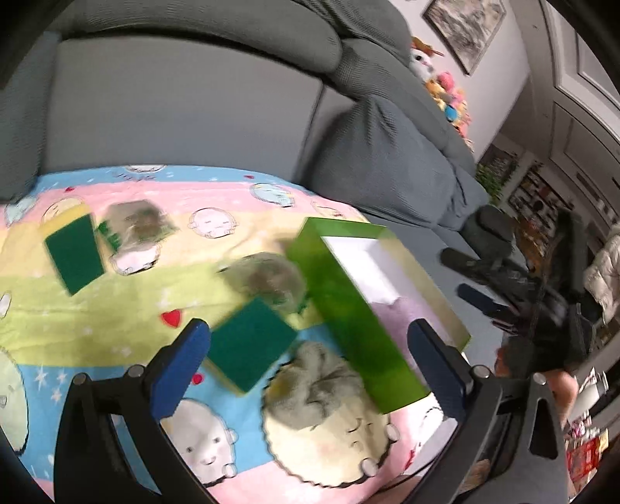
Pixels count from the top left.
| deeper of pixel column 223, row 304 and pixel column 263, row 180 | pixel column 263, row 180 |
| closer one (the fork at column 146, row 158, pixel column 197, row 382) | fork not visible |
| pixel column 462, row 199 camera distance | 1.045 meters |
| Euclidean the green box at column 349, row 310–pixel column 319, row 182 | 0.455 meters |
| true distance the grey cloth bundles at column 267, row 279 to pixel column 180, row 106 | 0.470 meters |
